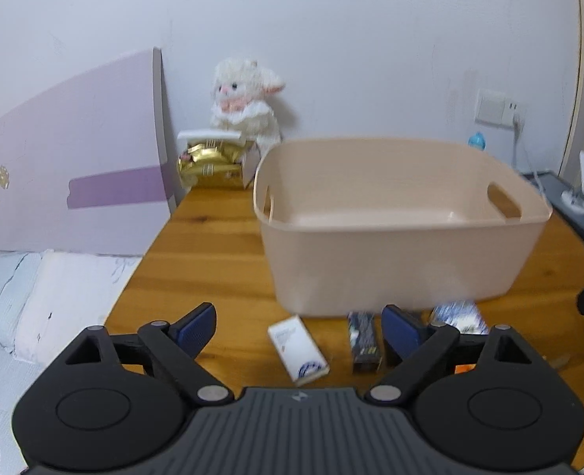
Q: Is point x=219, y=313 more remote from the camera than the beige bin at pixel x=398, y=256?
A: yes
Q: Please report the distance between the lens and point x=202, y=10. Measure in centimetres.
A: 50.3 centimetres
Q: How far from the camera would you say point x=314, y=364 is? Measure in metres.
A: 0.227 metres
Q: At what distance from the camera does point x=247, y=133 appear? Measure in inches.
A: 21.9 inches
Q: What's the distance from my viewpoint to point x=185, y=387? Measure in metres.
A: 0.062 metres
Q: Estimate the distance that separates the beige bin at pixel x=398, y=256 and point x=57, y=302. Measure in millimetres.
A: 906 millimetres
